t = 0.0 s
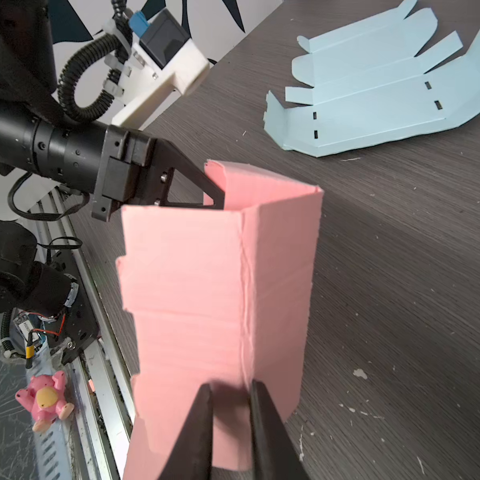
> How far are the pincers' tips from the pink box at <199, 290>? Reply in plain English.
From the fingertips, the distance to the pink box at <199, 290> comes to 1.5 in.
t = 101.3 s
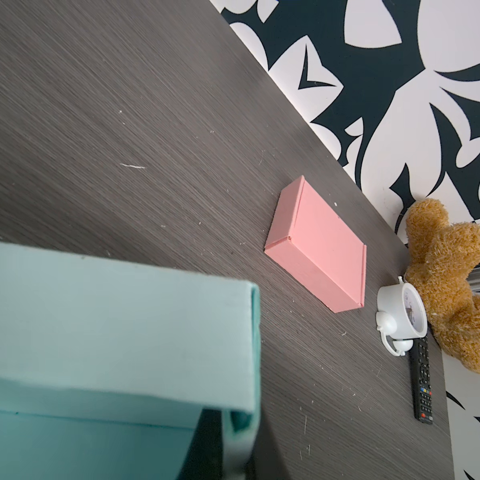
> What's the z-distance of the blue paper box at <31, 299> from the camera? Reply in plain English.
The z-distance from the camera to the blue paper box at <31, 299> is 2.4 in.
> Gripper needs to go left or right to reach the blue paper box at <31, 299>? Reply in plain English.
The blue paper box at <31, 299> is positioned to the gripper's left.
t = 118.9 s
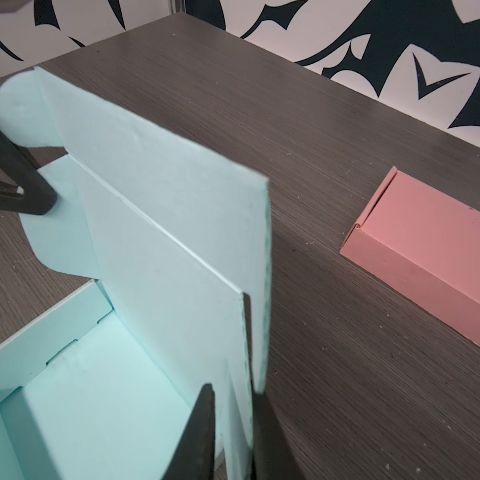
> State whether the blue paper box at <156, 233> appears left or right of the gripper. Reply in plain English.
Compared with the jaws, the blue paper box at <156, 233> is off to the left.
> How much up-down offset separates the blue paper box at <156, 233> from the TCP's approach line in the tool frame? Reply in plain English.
Aligning the fingers with the blue paper box at <156, 233>, as seen in the wrist camera, takes a vertical move of 1.8 in up.
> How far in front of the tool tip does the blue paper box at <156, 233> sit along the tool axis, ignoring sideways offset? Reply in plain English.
Projected onto the approach axis, the distance from the fingertips to the blue paper box at <156, 233> comes to 1.2 in.
